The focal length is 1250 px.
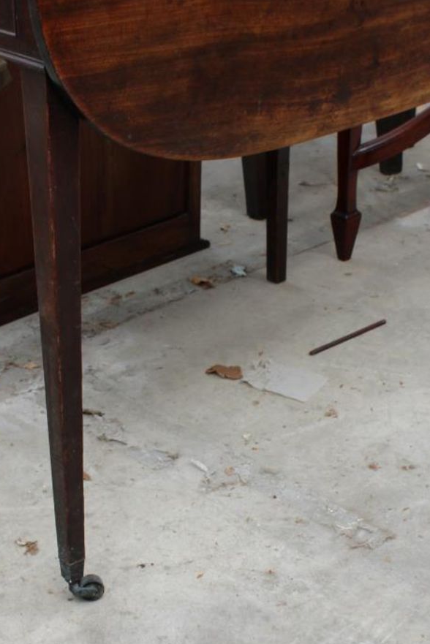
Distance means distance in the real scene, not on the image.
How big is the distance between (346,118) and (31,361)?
0.84 meters

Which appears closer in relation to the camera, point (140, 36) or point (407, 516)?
point (140, 36)

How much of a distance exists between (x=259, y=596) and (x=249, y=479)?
297 mm

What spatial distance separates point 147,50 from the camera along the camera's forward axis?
1433 mm

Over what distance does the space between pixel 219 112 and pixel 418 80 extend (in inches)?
16.1

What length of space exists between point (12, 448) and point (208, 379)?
1.34ft

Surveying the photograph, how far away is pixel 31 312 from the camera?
248 centimetres

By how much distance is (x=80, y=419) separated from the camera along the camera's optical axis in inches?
62.5

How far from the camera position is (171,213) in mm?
2742

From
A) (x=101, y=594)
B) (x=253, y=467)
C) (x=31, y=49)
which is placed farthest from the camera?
(x=253, y=467)

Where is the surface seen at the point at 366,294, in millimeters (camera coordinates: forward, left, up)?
(2592, -310, 55)

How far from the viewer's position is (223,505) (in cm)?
189

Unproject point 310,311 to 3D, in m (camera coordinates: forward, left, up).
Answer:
(2.52, -0.19, 0.02)

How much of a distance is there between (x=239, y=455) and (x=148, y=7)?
83 cm

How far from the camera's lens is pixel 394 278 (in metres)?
2.66

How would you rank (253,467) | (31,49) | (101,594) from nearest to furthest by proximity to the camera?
(31,49), (101,594), (253,467)

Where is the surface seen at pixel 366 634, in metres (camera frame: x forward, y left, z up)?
(1.62, -0.20, -0.41)

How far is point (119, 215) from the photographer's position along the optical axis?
2626 mm

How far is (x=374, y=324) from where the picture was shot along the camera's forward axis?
8.07 feet

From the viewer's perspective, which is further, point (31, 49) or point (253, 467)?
point (253, 467)

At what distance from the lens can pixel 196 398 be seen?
7.19 ft

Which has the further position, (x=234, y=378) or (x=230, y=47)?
(x=234, y=378)

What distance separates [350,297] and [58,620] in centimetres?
115
